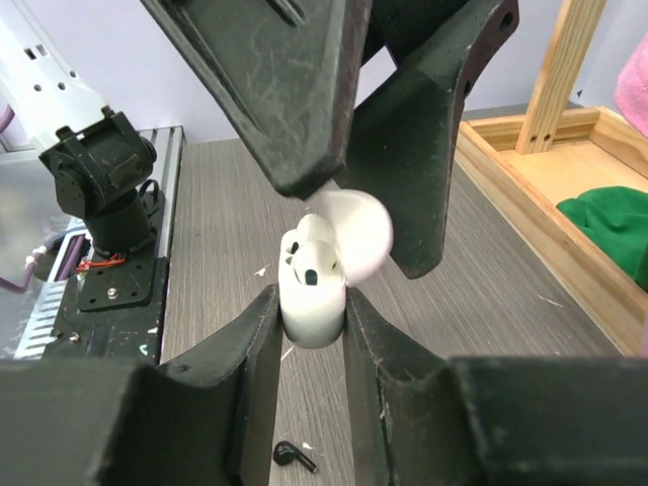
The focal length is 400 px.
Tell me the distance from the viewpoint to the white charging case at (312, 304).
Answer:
113 millimetres
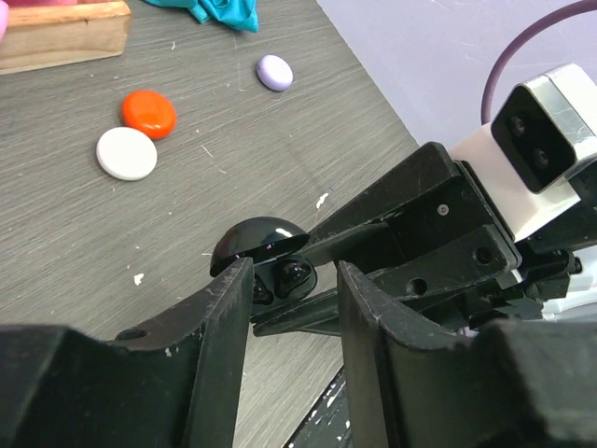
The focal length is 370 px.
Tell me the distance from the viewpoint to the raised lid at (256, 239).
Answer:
152 millimetres
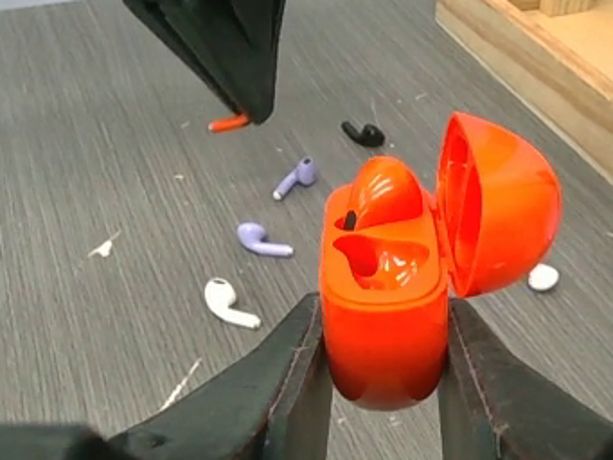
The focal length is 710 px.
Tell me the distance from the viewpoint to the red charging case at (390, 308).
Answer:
103 millimetres
